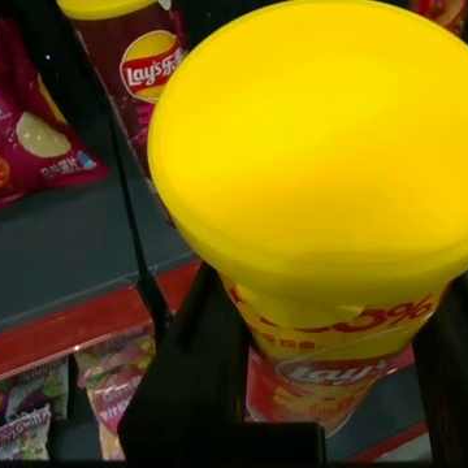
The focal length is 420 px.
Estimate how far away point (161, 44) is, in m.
0.275
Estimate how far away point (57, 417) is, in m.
0.698
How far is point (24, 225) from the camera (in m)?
0.426
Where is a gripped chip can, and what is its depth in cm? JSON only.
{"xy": [125, 27], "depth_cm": 26.0}
